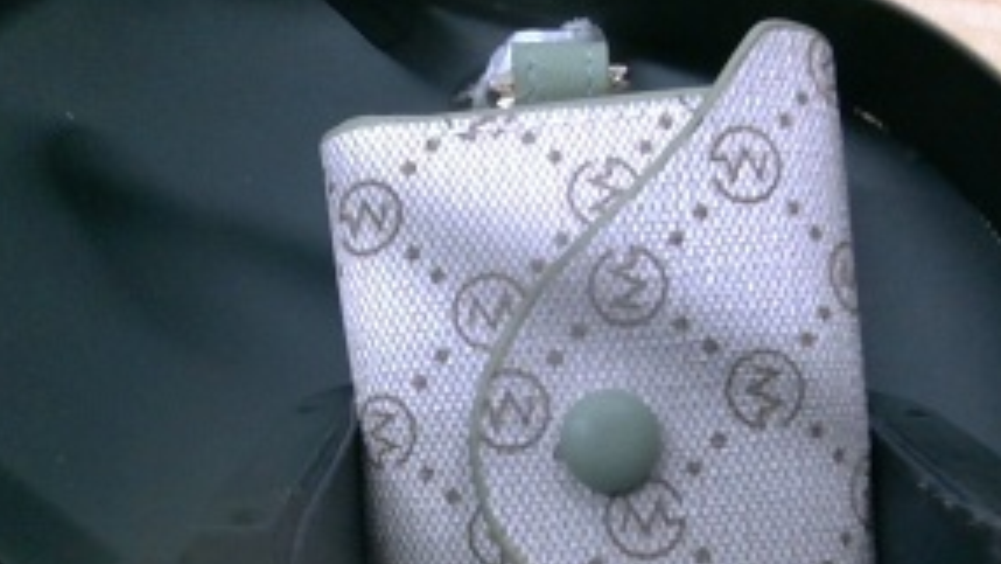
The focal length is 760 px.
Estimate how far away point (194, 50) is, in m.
0.17
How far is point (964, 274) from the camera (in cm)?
10.6
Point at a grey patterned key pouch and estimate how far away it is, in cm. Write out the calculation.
Position in the image: (617, 446)
Endpoints: (364, 458), (863, 413)
Apparent span = sqrt((863 - 364)**2 + (458 - 413)**2) = 501 px
Actual span ~ 5.5 cm
Distance from the camera = focal length * actual span / apparent span = 760 * 5.5 / 501 = 8.3 cm
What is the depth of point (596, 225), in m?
0.08
